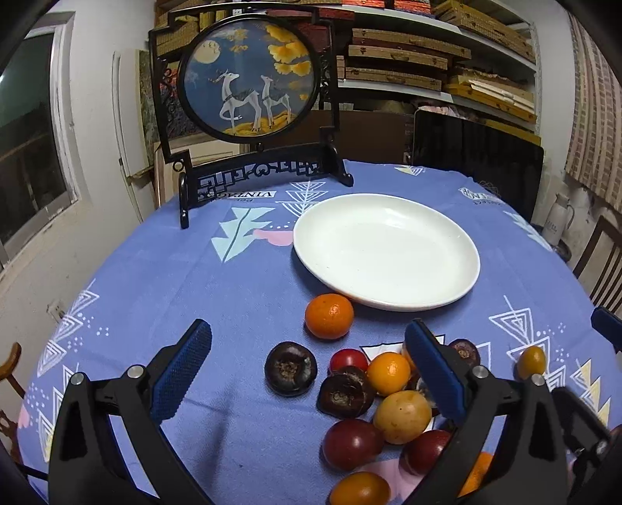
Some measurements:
Input: Between the empty white plate at (387, 253) and the point at (315, 57), which is further from where the shot was taken?
Output: The point at (315, 57)
Input: Quick one: depth of the stand at (249, 93) (centimetres)?
Output: 39.5 cm
Input: Work out which of the point at (277, 71) and the point at (392, 88) is closer to the camera.
Output: The point at (277, 71)
